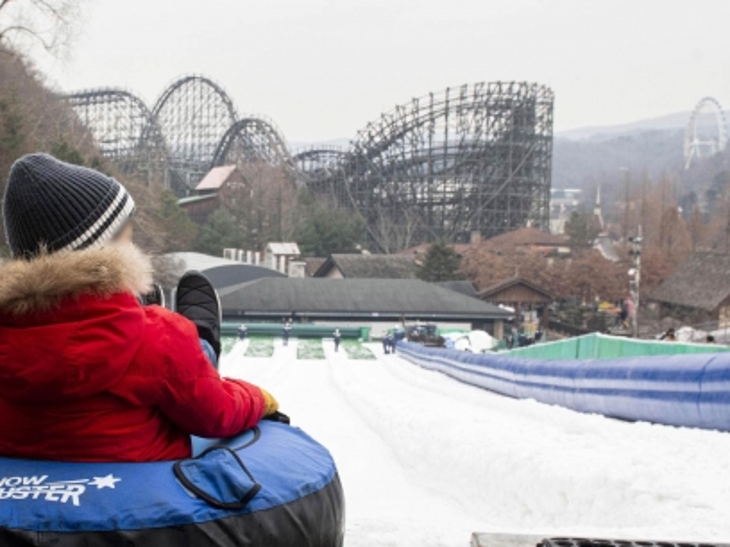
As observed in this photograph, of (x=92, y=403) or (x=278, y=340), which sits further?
(x=278, y=340)

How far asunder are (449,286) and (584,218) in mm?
27180

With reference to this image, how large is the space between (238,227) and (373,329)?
27462 millimetres

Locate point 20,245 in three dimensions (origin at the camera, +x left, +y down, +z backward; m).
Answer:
(0.81, -0.07, -2.02)

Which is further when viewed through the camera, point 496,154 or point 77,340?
point 496,154

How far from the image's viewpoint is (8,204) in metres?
1.99

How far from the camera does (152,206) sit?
101 ft

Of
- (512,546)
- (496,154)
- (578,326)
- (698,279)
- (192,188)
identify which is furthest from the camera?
(192,188)

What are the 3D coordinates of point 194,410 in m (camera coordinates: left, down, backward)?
(0.39, 0.31, -1.96)

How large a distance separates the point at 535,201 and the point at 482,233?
5030 mm

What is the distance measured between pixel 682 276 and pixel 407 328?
14.6 meters

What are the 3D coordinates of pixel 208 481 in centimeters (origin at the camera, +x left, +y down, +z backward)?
(33, 44, -183)

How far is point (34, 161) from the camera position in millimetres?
2002

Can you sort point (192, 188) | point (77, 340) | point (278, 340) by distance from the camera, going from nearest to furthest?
point (77, 340)
point (278, 340)
point (192, 188)

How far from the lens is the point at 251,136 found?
5937 centimetres

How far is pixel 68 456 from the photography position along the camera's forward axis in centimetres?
191

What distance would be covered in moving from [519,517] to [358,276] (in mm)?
44330

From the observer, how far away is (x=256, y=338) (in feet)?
99.4

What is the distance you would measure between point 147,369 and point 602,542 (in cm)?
129

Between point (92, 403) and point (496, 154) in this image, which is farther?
point (496, 154)

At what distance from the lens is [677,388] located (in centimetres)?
617

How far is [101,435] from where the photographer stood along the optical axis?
6.23 ft

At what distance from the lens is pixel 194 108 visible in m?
62.3
